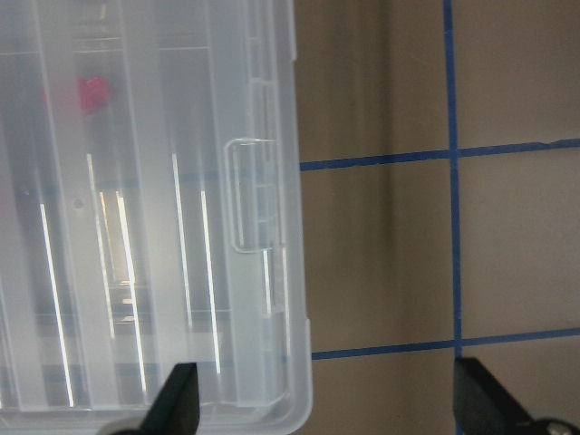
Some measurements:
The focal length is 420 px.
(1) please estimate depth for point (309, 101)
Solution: The camera is 48.1 cm from point (309, 101).
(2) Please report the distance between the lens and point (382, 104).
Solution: Depth: 48.4 cm.
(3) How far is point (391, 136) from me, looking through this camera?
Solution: 49.0 cm from the camera.
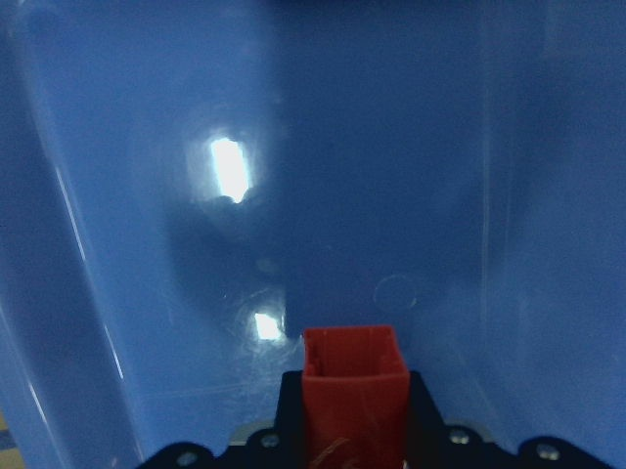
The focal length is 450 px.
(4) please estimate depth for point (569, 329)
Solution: The camera is 18.1 cm from point (569, 329).
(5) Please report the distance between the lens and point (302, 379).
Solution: Depth: 13.1 cm.
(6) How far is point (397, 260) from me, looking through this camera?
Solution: 16.5 cm from the camera.
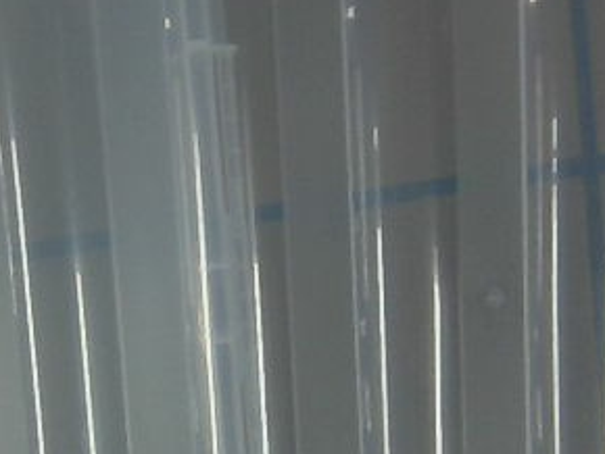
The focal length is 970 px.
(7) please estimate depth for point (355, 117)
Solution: The camera is 34.3 cm from point (355, 117).
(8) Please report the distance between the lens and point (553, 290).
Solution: Depth: 35.5 cm.
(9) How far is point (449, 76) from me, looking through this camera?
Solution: 34.5 cm from the camera.
